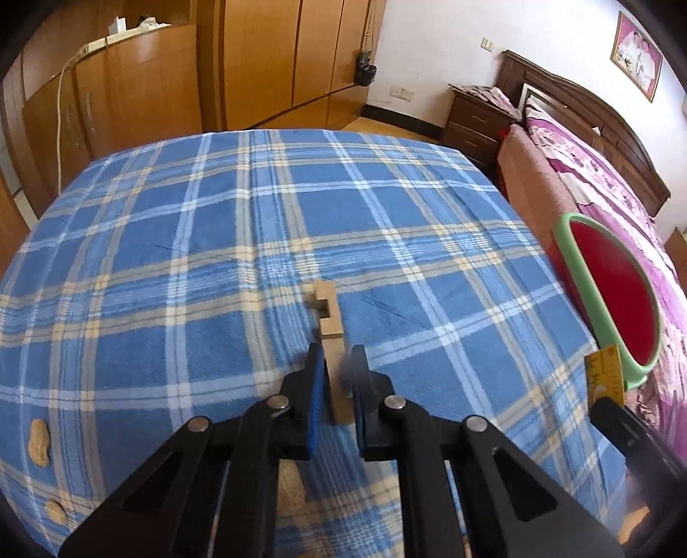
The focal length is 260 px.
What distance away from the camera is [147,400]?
97 millimetres

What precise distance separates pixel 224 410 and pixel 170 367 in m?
0.038

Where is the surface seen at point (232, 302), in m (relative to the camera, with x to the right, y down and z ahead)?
(-0.060, 0.010, 0.139)

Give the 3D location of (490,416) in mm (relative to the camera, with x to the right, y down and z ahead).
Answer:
(84, 74, 117)

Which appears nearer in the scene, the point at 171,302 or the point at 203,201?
the point at 171,302

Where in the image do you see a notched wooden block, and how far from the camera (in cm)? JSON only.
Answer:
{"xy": [329, 318], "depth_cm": 13.4}

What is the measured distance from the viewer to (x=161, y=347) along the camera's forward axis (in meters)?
0.116

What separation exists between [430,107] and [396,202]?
2012 millimetres

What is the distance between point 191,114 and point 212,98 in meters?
0.075

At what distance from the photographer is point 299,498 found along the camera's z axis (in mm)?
85

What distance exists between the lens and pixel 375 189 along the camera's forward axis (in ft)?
0.737

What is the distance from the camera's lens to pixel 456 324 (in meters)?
0.151

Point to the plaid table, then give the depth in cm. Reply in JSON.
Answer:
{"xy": [215, 241], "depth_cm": 16.4}

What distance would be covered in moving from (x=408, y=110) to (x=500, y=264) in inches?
81.48

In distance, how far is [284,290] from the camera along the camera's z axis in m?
0.149

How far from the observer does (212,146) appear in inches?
9.63

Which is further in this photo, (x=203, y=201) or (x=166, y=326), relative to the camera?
(x=203, y=201)

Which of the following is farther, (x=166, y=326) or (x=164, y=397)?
(x=166, y=326)

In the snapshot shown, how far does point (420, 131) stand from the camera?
5.884 ft
